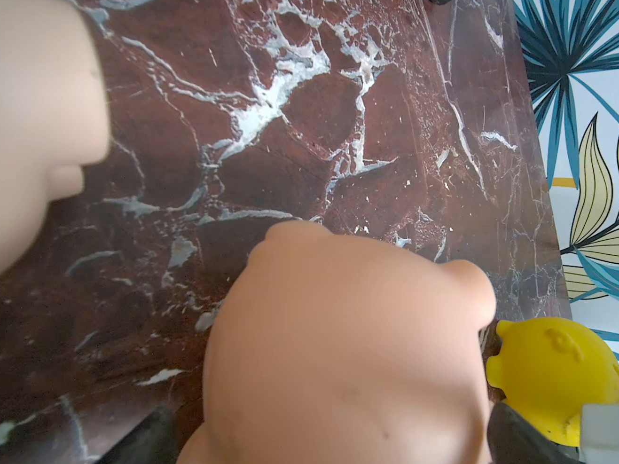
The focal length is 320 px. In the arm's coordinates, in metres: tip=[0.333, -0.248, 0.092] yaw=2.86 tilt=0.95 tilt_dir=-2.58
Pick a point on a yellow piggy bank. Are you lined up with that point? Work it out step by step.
Yellow piggy bank: pixel (555, 369)
Spot straight below the gripper: (223, 376)
Error right in the picture ≈ 0.278 m
Error up in the picture ≈ -0.025 m, after correcting for the viewing angle (in raw pixels, the point is above the landing spot)
Picture right, in the arm's axes = (cos(yaw), sin(yaw)) = (cos(2.86), sin(2.86)) = (-0.961, 0.278)
Picture up, in the arm's axes = (-sin(yaw), cos(yaw)) = (-0.278, -0.961)
Move = error right × picture right + error up × picture up = 0.278 × (-0.961, 0.278) + (-0.025) × (-0.278, -0.961) = (-0.260, 0.101) m
Goal = tip + move = (0.333, -0.248) + (-0.260, 0.101) = (0.073, -0.147) m
Distance to move = √((-0.260)² + 0.101²) = 0.279 m
Lined up (within 0.02 m)? 0.279 ≥ 0.02, so no
